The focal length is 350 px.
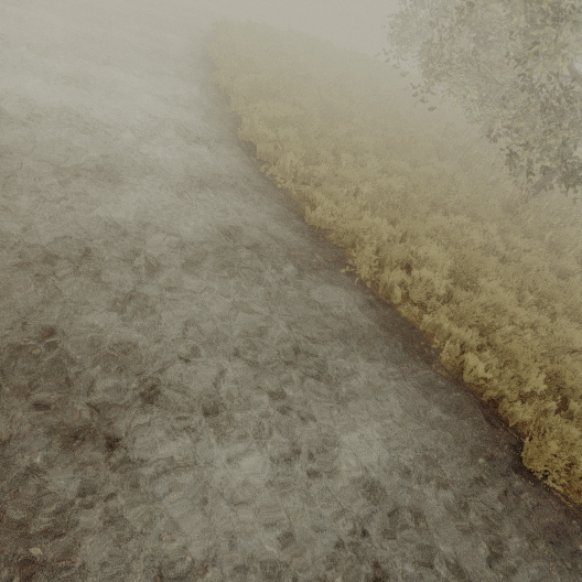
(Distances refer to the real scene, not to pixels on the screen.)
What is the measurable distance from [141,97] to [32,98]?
266 centimetres

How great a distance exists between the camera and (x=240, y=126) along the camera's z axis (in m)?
9.97

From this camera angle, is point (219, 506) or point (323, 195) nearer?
point (219, 506)

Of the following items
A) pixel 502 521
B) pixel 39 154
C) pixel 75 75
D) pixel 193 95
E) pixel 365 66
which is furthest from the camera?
pixel 365 66

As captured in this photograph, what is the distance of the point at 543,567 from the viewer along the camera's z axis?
3.59 meters

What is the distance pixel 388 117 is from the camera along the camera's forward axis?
45.1ft

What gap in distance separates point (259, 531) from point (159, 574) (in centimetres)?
84

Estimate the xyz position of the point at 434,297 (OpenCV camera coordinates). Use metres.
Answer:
(2.51, 0.10, 6.10)

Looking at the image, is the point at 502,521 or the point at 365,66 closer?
the point at 502,521

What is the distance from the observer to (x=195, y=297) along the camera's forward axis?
195 inches

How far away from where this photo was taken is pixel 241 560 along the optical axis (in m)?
2.97

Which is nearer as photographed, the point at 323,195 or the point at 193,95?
the point at 323,195

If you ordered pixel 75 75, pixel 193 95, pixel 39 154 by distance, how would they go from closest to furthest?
pixel 39 154, pixel 75 75, pixel 193 95

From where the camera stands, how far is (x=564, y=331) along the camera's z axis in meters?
6.34

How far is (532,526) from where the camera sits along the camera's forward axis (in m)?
3.87

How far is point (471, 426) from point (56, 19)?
17.6 m

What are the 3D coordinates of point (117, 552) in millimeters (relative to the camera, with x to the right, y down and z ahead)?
(-1354, 2043, 2783)

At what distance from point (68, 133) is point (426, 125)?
1391 centimetres

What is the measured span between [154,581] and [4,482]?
57.0 inches

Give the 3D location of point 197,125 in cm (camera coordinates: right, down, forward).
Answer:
(-242, -434, 927)

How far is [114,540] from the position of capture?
2.83m

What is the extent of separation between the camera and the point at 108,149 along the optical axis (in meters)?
7.14
